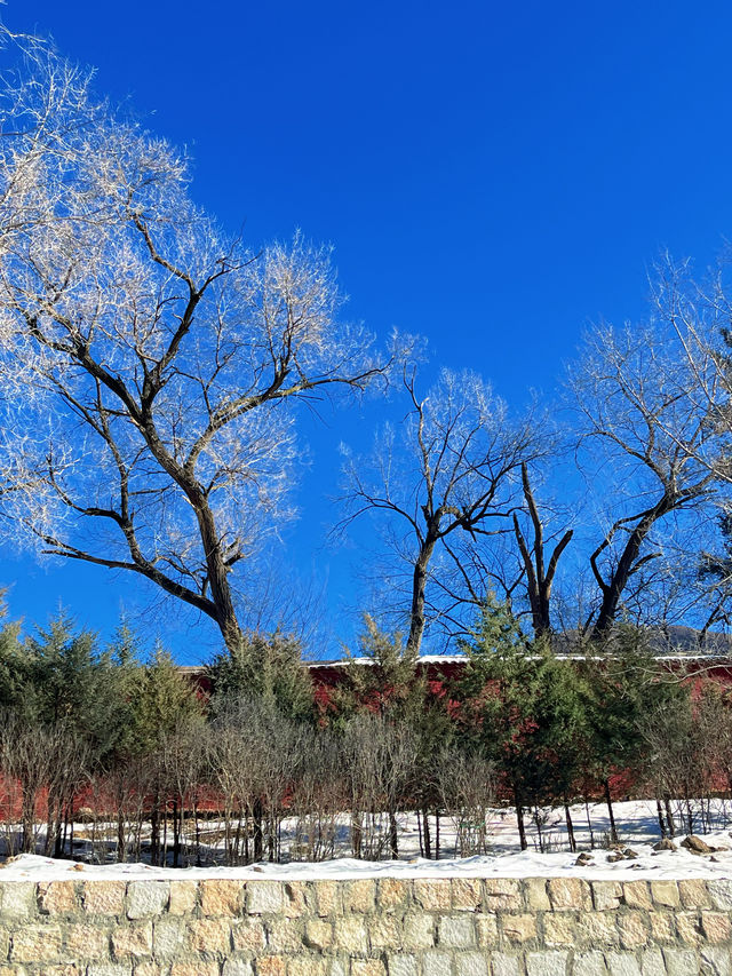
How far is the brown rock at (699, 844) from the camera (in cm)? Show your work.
Opposite edges: (686, 836), (710, 854)
Actual size ~ 26.5 cm
Size in pixels = sqrt((710 - 686)**2 + (854 - 836)**2) = 30 px
Focal length ~ 880 px
Depth = focal length * actual size / size in pixels = 880 * 26.5 / 30 = 777.3 cm
